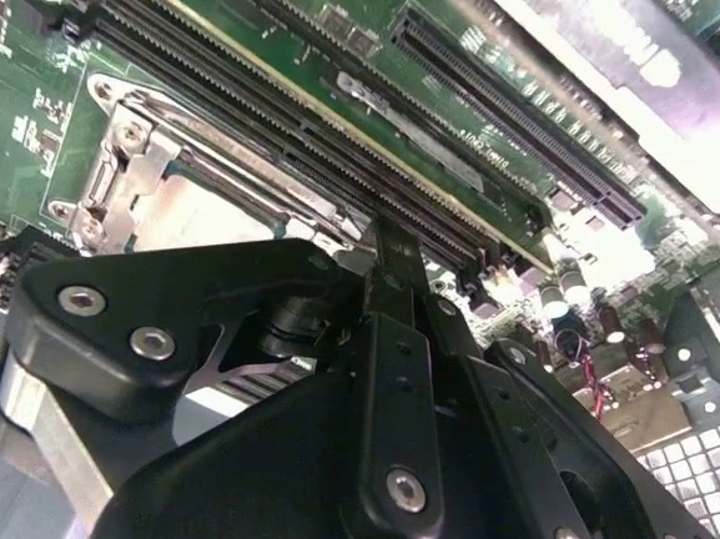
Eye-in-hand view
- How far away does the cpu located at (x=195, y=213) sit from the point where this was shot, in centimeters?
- 16.5 centimeters or so.
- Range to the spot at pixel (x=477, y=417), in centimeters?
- It's 8.8 centimeters away.
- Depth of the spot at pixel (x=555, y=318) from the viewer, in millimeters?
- Looks like 189 millimeters.
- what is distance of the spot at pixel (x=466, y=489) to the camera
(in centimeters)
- 7.7 centimeters, roughly.
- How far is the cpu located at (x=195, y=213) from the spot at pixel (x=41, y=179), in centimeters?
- Looks like 5.9 centimeters.
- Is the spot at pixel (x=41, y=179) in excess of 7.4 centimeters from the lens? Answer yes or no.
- yes
